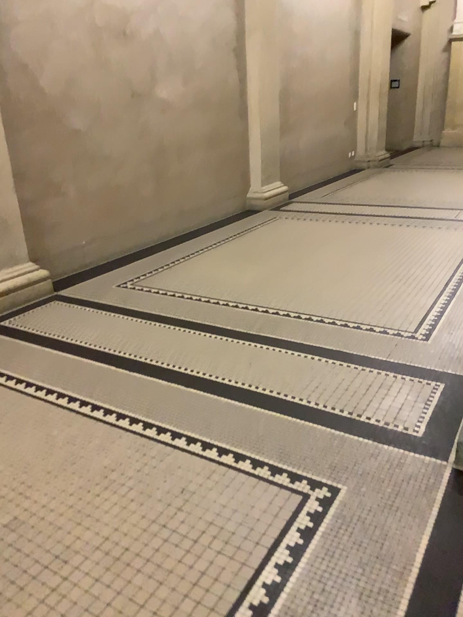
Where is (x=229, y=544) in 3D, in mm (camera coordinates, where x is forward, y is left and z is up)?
(1625, 4, -771)

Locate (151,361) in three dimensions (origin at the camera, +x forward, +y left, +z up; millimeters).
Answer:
(2838, 435, -331)

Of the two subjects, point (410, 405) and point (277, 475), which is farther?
point (410, 405)

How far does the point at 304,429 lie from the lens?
218 centimetres

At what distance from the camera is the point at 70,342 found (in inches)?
123

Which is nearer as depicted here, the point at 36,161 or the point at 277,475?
the point at 277,475

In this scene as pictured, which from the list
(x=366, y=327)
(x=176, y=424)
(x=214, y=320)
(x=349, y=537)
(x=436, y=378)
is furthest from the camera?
(x=214, y=320)

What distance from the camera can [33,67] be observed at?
385 centimetres

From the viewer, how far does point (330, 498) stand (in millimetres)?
1791

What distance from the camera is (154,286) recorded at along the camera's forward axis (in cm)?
403

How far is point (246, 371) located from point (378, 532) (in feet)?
3.85

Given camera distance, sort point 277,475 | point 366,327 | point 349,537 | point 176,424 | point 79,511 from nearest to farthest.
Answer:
1. point 349,537
2. point 79,511
3. point 277,475
4. point 176,424
5. point 366,327

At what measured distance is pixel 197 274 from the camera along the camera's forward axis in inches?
167

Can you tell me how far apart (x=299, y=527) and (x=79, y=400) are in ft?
4.25

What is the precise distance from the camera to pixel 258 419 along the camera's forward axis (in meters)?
2.28

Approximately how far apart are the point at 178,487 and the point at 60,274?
2.98 meters

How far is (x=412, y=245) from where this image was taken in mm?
4727

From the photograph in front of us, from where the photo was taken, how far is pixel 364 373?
2604mm

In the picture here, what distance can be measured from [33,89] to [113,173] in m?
1.06

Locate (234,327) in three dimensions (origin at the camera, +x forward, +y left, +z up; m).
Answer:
(3.22, -0.02, -0.16)

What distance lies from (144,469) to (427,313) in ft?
6.82

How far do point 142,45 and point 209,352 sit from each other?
3.38m

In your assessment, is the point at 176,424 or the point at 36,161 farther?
the point at 36,161
